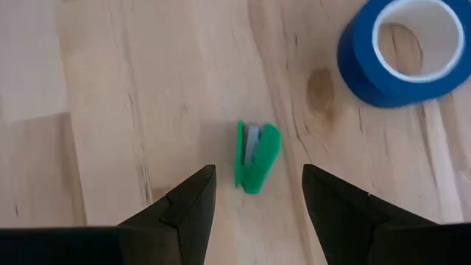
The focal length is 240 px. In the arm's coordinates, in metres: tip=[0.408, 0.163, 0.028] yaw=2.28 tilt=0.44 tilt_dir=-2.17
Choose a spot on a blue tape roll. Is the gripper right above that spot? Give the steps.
Blue tape roll: pixel (383, 90)
Going straight down, the gripper lands at: (264, 170)
Offset right in the picture ≈ 0.059 m
Offset up in the picture ≈ 0.040 m
Picture right, in the arm's axes = (cos(yaw), sin(yaw)) = (cos(2.28), sin(2.28)) = (-0.651, 0.759)
Picture up, in the arm's axes = (-sin(yaw), cos(yaw)) = (-0.759, -0.651)
Move = offset right * picture right + offset up * picture up = 0.059 * (-0.651, 0.759) + 0.040 * (-0.759, -0.651) = (-0.069, 0.019) m
Goal = tip + move = (0.408, 0.163) + (-0.069, 0.019) = (0.339, 0.182) m
Length of the move = sqrt((-0.069)^2 + 0.019^2) = 0.072 m
Lined up (within 0.02 m)? 0.072 >= 0.02, so no
